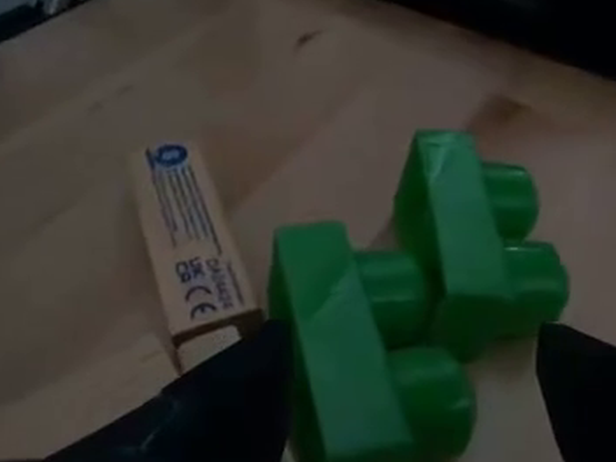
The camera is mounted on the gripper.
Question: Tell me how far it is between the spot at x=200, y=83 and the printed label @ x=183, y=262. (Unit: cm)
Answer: 10.5

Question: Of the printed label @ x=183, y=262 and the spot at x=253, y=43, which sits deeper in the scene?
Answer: spot at x=253, y=43

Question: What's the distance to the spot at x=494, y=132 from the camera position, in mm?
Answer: 223

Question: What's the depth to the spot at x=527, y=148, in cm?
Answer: 21.6

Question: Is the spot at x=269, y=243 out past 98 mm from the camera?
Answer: Yes.

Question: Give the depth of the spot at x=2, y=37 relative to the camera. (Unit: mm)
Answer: 270

